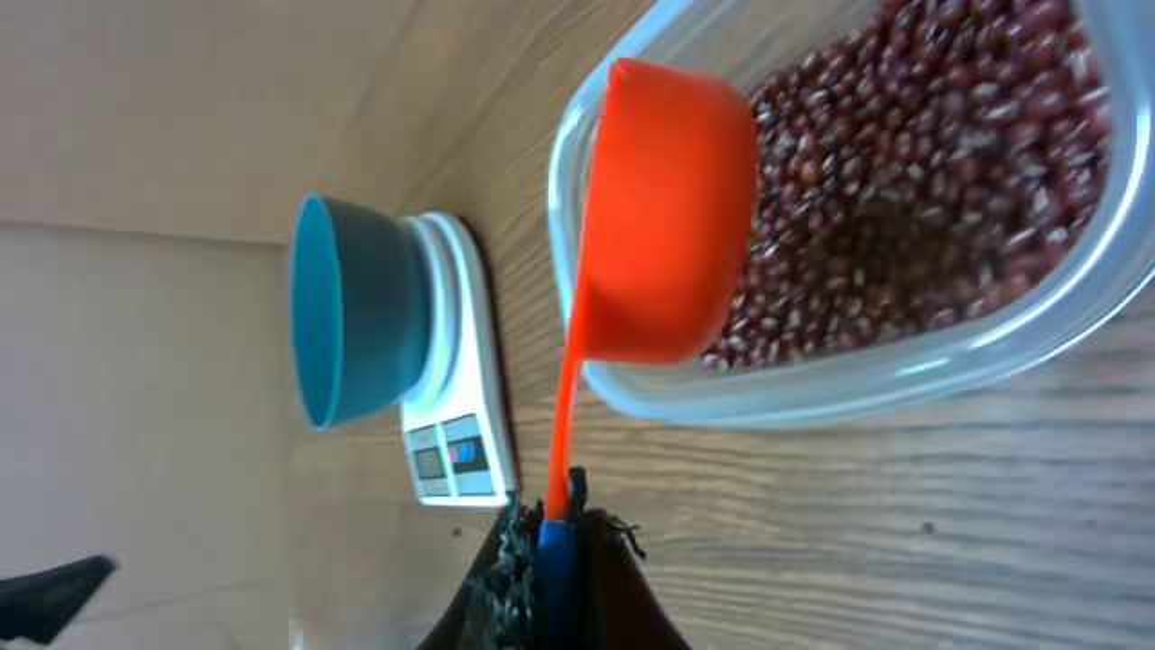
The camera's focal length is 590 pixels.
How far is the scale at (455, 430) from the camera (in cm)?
42.2
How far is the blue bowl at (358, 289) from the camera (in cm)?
38.8
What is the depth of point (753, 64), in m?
0.180
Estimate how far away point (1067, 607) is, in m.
0.151
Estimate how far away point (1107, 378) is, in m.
0.144
